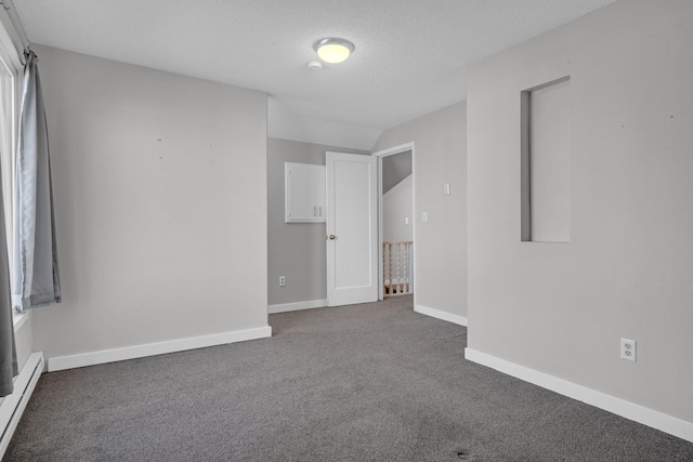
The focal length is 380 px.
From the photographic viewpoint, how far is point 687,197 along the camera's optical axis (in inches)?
72.6

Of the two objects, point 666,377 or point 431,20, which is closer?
point 666,377

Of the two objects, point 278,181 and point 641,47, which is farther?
point 278,181

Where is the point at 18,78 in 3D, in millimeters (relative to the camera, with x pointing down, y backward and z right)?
(-1030, -2533, -2209)

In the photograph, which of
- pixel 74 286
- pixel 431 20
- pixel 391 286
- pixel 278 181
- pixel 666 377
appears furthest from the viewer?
pixel 391 286

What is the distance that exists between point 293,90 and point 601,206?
269cm

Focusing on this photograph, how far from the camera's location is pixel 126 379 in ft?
8.48

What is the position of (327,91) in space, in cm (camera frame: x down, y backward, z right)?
(-134, -359, -18)

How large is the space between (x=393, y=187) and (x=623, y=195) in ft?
16.9

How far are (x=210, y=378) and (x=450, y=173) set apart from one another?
3058mm

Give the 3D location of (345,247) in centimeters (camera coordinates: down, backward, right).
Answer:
(21, -497, -1)

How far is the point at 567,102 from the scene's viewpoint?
244 centimetres

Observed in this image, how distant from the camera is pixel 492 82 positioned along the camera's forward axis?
9.19ft

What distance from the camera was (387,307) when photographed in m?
4.80

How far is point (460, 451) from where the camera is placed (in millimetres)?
1739

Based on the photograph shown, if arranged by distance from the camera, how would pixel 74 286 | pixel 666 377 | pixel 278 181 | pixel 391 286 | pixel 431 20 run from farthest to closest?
pixel 391 286
pixel 278 181
pixel 74 286
pixel 431 20
pixel 666 377

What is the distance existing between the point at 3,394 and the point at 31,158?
5.02ft

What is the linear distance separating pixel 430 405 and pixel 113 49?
3.26 m

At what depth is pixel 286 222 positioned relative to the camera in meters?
4.68

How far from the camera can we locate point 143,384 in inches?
98.3

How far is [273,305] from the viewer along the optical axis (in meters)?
4.59

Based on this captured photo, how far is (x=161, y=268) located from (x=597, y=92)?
333 cm

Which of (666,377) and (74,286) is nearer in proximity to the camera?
(666,377)
